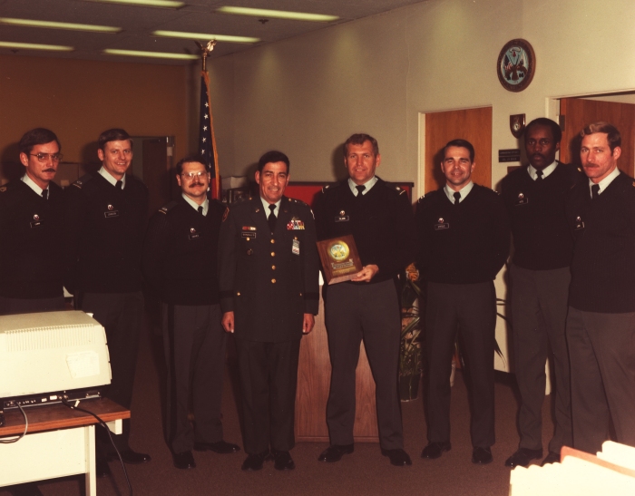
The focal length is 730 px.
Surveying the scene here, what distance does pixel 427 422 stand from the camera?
424 centimetres

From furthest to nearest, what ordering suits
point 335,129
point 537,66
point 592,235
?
point 335,129, point 537,66, point 592,235

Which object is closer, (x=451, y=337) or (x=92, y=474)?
(x=92, y=474)

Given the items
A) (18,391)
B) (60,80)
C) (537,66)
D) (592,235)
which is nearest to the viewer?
(18,391)

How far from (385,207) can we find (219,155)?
5916 millimetres

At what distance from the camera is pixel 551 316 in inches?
148

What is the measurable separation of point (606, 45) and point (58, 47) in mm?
6317

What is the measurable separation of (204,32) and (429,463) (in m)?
5.44

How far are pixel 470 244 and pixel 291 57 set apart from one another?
4.93 m

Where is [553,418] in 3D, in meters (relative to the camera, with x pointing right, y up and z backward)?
(1.54, -1.11, -4.77)

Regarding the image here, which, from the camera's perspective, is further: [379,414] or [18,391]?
[379,414]

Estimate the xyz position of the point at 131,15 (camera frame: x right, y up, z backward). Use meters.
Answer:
(-1.76, 2.20, -6.95)

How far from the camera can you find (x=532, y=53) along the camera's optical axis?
5.35 m

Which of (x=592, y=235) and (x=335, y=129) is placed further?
(x=335, y=129)

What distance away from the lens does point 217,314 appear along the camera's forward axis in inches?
153

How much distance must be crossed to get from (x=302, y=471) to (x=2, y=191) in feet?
6.82

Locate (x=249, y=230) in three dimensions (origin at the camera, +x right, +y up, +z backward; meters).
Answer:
(-0.35, 0.09, -3.71)

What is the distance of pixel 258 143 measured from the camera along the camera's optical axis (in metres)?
8.83

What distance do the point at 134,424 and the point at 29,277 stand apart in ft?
4.81

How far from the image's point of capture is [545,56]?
5.29 m

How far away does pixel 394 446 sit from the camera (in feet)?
13.0

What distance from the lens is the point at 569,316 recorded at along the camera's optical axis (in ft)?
11.6

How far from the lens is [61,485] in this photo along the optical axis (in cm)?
365
